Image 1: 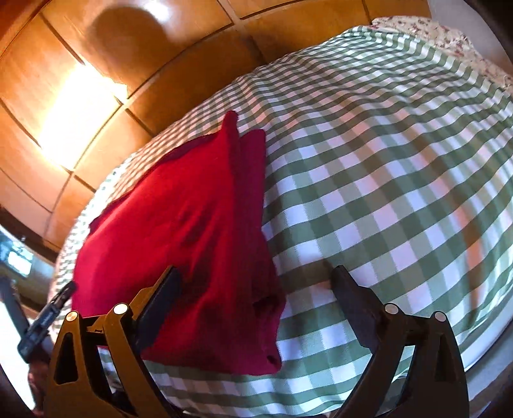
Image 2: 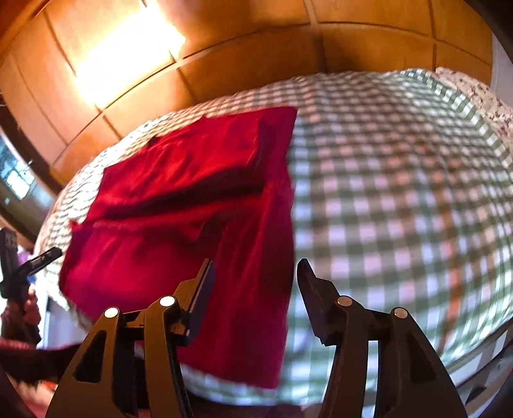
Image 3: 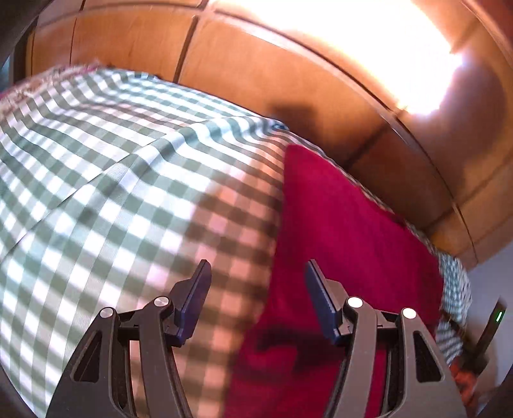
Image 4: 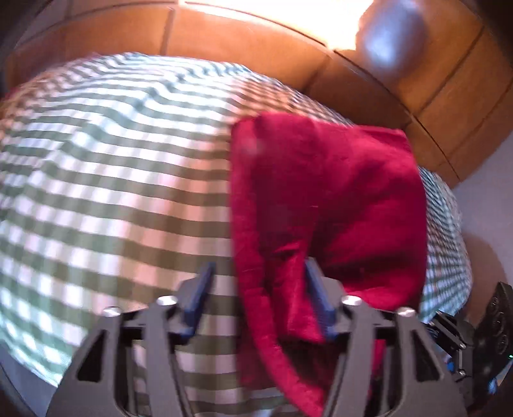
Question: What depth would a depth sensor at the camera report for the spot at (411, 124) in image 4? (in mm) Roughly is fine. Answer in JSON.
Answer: {"answer_mm": 466}

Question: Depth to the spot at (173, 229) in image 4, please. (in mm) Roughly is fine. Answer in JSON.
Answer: {"answer_mm": 145}

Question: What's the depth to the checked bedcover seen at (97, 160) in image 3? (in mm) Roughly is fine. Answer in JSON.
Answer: {"answer_mm": 135}

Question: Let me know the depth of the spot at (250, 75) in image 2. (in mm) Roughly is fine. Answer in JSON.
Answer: {"answer_mm": 447}

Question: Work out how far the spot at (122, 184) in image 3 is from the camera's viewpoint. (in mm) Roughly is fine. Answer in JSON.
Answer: {"answer_mm": 129}

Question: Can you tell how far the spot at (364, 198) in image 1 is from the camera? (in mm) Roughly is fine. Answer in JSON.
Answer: {"answer_mm": 125}

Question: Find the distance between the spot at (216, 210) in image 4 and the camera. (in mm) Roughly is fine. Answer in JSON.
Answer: {"answer_mm": 165}

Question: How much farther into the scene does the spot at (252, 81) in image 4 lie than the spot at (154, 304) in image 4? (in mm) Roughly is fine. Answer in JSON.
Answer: {"answer_mm": 264}

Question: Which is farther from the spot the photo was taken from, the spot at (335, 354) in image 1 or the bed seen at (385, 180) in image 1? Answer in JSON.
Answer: {"answer": "bed seen at (385, 180) in image 1"}

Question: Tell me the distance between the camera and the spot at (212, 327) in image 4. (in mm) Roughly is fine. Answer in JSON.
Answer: {"answer_mm": 115}

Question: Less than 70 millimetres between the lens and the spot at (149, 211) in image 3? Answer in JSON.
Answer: {"answer": false}

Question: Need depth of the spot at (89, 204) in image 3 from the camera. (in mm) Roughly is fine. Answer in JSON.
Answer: {"answer_mm": 107}

